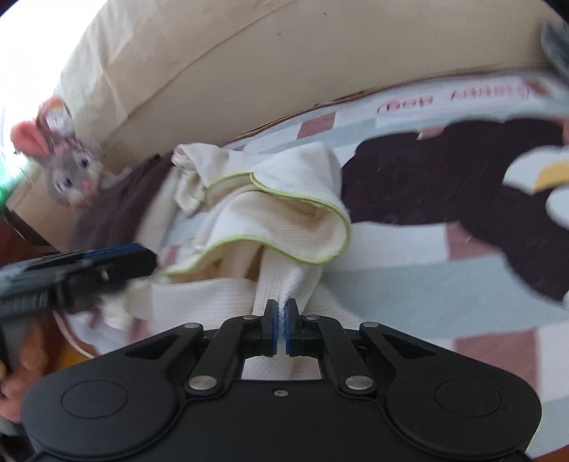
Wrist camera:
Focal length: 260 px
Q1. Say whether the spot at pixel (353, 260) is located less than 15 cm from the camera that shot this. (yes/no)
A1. no

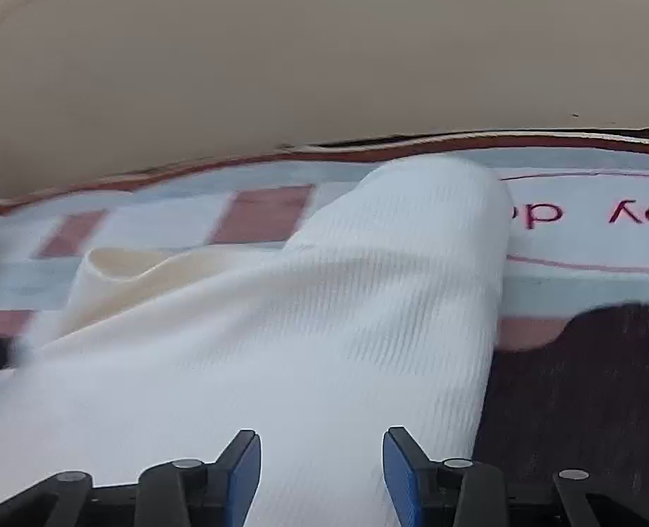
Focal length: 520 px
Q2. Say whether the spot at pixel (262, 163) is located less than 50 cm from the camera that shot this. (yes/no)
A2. yes

